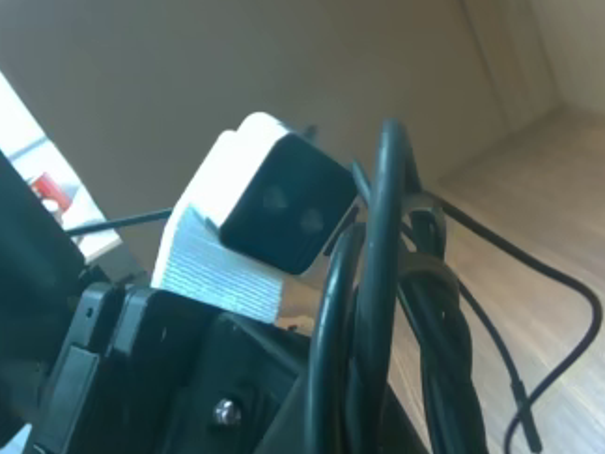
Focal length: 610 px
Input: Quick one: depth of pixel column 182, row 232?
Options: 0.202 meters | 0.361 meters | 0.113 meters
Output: 0.202 meters
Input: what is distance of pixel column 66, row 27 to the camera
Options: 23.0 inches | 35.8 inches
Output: 35.8 inches
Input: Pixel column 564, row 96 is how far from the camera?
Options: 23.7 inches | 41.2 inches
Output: 41.2 inches
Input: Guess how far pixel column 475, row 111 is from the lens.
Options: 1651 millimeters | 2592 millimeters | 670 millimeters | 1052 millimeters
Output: 1052 millimeters
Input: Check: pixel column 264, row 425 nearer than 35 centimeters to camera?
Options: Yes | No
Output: Yes
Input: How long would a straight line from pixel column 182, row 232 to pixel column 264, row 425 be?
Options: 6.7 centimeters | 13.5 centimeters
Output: 6.7 centimeters
